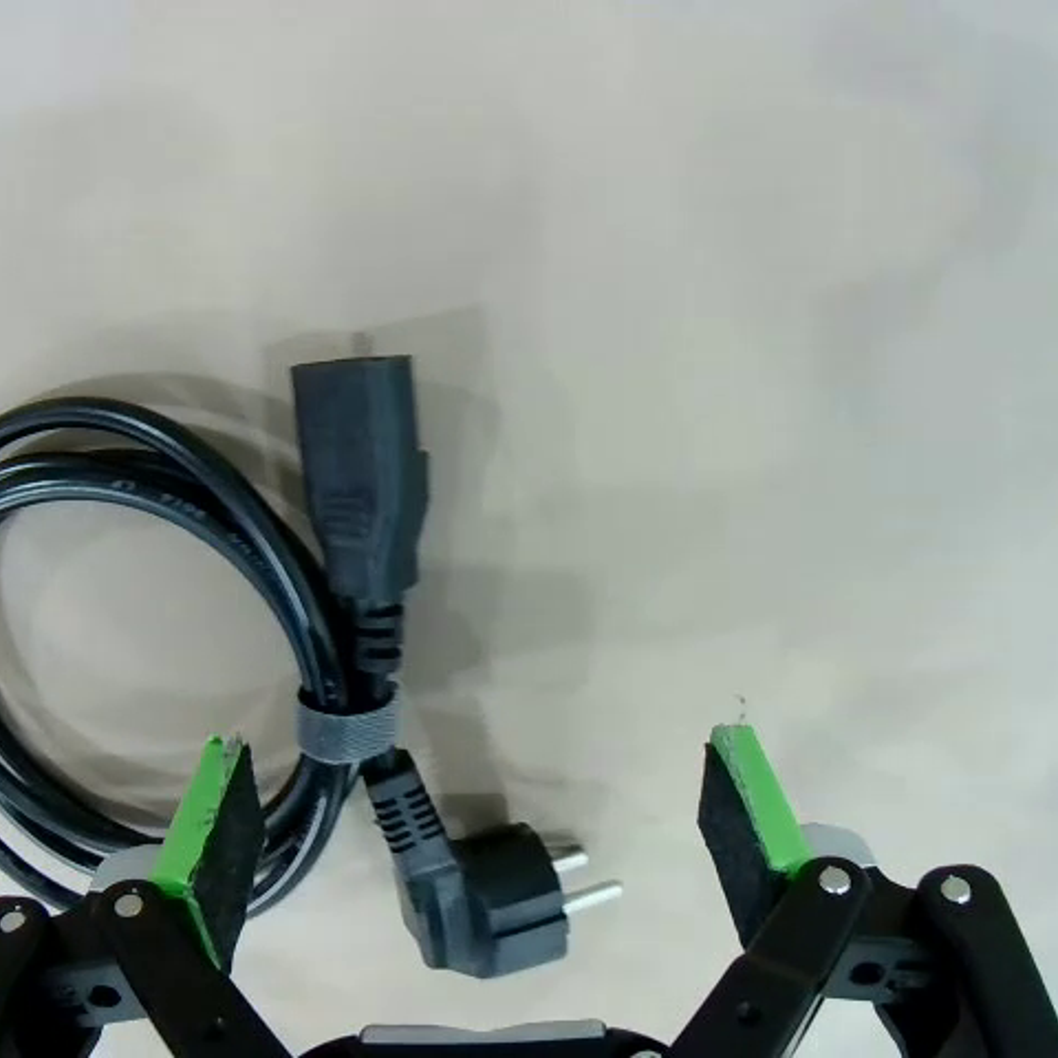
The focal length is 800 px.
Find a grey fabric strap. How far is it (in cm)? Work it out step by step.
Location: (333, 739)
Edge pixels: (297, 736), (396, 727)
Apparent size = sqrt((396 - 297)^2 + (736 - 727)^2) = 99 px
Actual size ≈ 2.0 cm
Depth = focal length * actual size / apparent size = 800 * 2.0 / 99 = 16.2 cm
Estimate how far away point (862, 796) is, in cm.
20.6
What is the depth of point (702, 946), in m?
0.223
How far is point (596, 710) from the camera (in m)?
0.189
